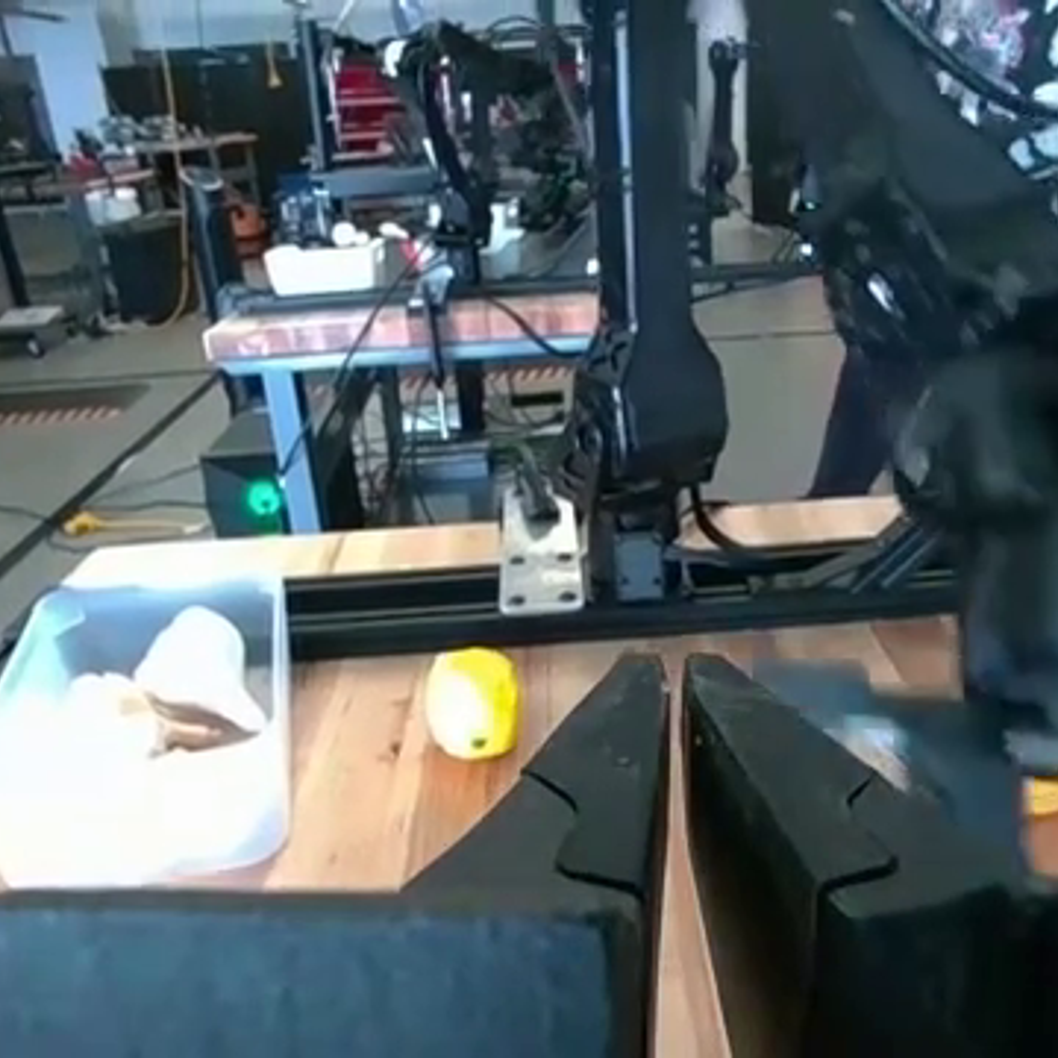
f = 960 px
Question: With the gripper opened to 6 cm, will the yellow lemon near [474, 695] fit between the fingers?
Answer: yes

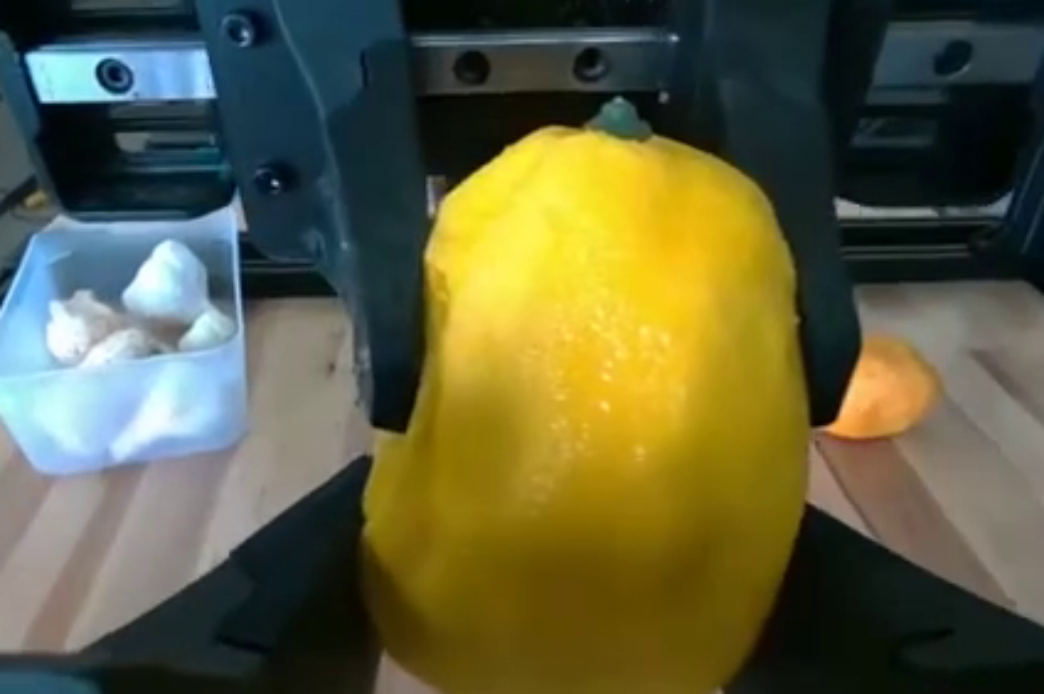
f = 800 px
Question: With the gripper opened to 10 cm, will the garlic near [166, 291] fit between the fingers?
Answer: yes

